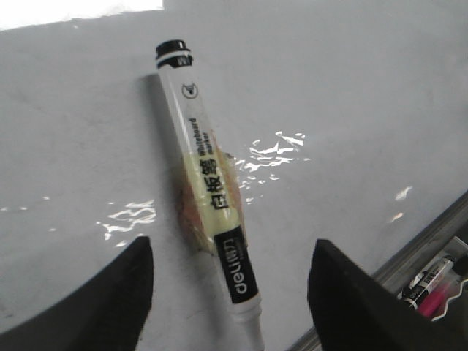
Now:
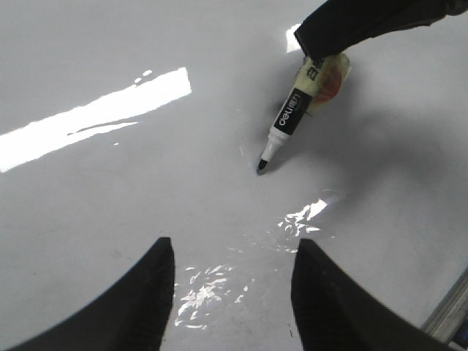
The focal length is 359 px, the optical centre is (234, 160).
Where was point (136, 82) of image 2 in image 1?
out of view
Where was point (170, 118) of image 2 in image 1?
out of view
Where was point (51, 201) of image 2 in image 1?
out of view
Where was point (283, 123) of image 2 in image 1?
moved
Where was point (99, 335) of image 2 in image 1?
on the gripper
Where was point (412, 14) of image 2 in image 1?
moved
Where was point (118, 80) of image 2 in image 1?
out of view
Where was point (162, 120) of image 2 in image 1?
out of view
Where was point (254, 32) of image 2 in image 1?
out of view
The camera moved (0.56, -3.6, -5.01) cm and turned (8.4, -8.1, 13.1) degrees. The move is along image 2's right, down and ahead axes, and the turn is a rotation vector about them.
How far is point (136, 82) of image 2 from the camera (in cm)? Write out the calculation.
In image 1: out of view, so can't triangulate
Estimated depth ≈ 23.5 cm
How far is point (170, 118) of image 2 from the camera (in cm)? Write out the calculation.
In image 1: out of view, so can't triangulate
Estimated depth ≈ 23.4 cm
